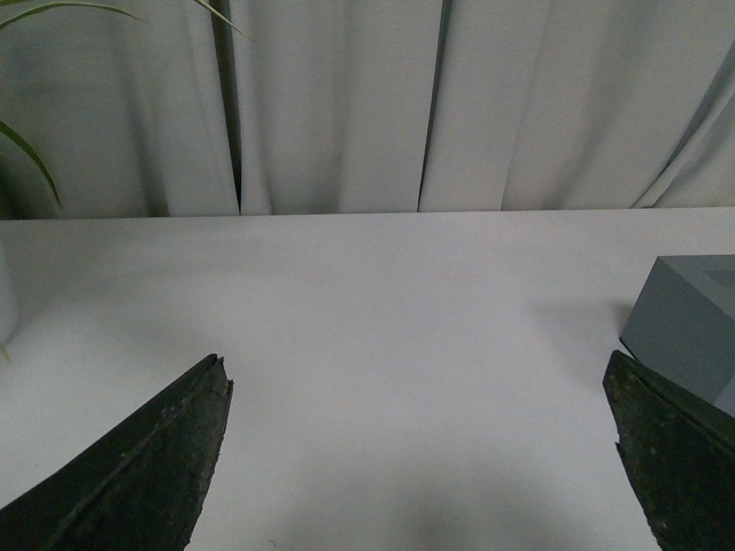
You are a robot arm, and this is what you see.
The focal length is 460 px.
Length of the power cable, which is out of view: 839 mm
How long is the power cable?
The power cable is 839 mm long.
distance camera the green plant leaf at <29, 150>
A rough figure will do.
about 42 centimeters
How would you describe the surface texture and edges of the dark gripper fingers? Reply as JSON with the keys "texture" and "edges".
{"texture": "rough", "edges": "ragged"}
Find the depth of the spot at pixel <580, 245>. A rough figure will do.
about 52 centimeters
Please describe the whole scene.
Two dark, worn gripper fingers reach in over a mostly empty, pale tabletop. A grey, boxy object sits at the right edge, and a few thin green leaves show at the upper left. A light grey curtain hangs across the background.
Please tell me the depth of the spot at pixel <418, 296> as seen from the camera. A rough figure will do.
about 43 centimeters
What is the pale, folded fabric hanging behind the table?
A curtain
